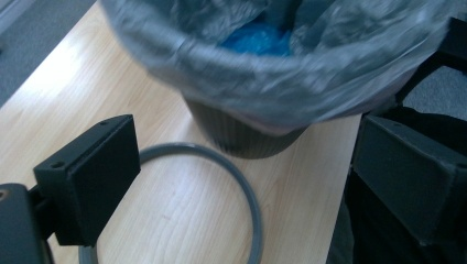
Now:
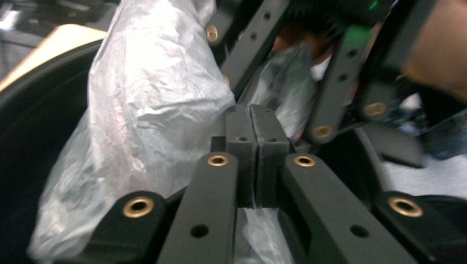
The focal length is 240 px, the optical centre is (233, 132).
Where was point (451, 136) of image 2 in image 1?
out of view
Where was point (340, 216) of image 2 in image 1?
on the gripper
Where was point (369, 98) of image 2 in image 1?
moved
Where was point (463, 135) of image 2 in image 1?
out of view
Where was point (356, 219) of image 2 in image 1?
on the gripper
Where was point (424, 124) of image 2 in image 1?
out of view
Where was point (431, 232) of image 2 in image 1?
on the gripper
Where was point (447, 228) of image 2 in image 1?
on the gripper
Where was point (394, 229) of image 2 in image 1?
on the gripper
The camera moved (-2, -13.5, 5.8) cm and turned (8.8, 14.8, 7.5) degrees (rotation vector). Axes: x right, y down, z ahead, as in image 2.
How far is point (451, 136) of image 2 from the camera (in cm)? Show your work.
Same point in image 1: out of view, so can't triangulate
Depth by eye ≈ 115.6 cm
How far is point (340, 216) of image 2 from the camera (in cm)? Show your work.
Same point in image 1: it moves with the camera, so can't triangulate
Depth by eye ≈ 5.7 cm
